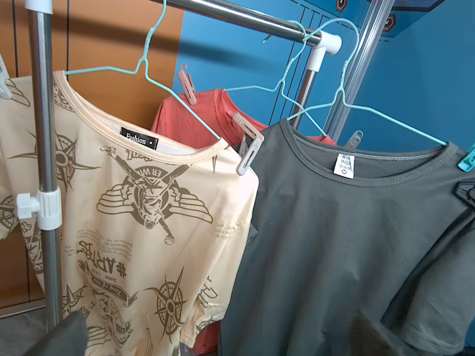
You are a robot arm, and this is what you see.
### If the hand keeps moving straight where it points, how far until the fingertips are level with the pale grey clothespin at (249, 157) in inches?
Roughly 10.6 inches

### Relative to the hand, does the pale grey clothespin at (249, 157) fall on the left or right?
Right

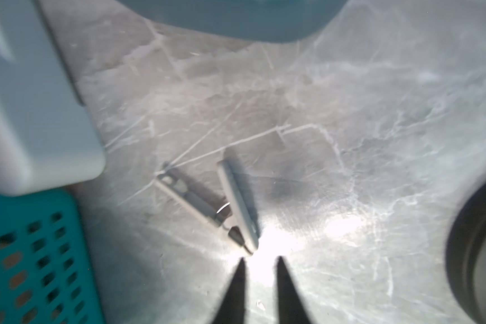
### If the hand keeps moving straight where it points, how far until the fingertips are level with the grey clothespin at (234, 198) in inches?
Roughly 1.5 inches

### Relative to the hand, does the grey clothespin at (234, 198) fall on the left or right?
Left

